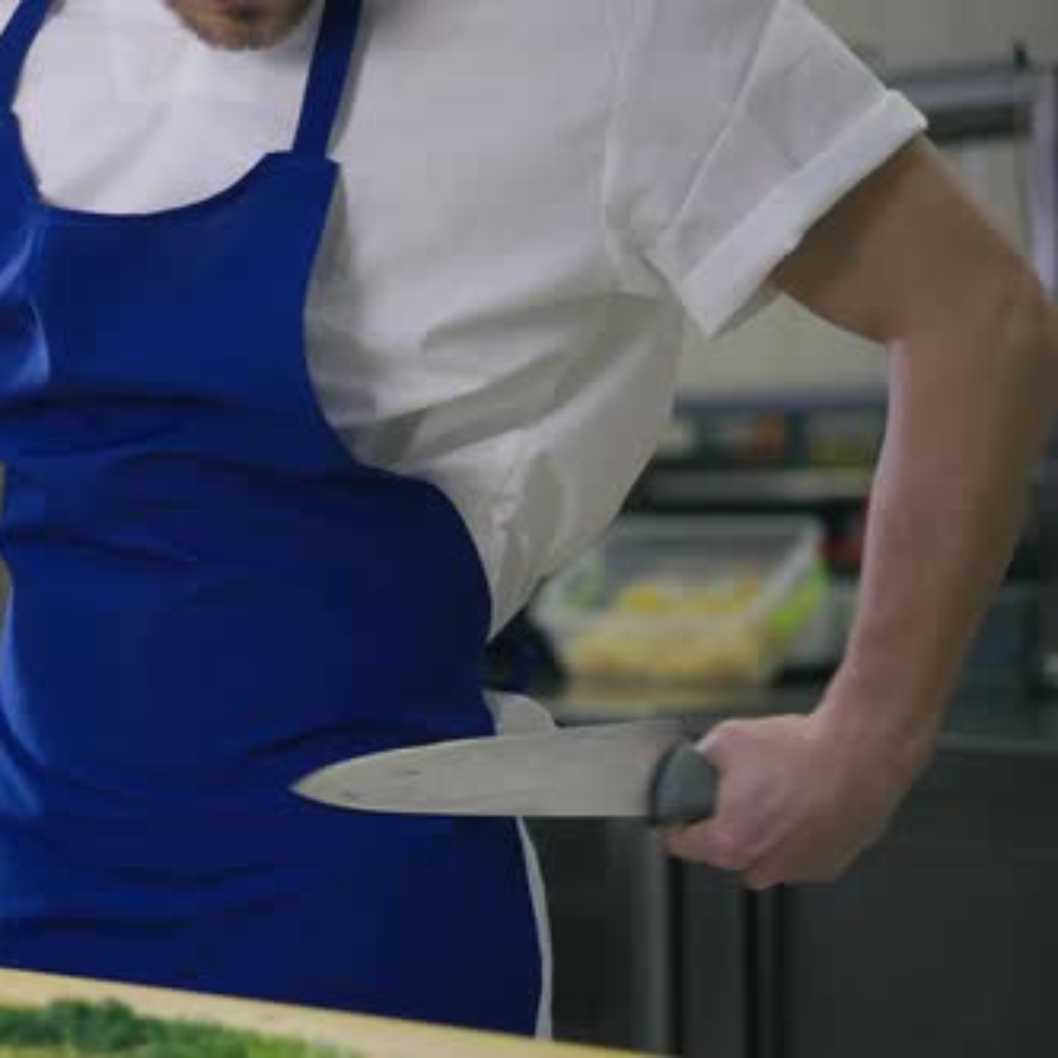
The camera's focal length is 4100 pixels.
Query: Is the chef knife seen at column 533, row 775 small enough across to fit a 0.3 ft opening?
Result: Yes
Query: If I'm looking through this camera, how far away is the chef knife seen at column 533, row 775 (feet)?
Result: 7.0
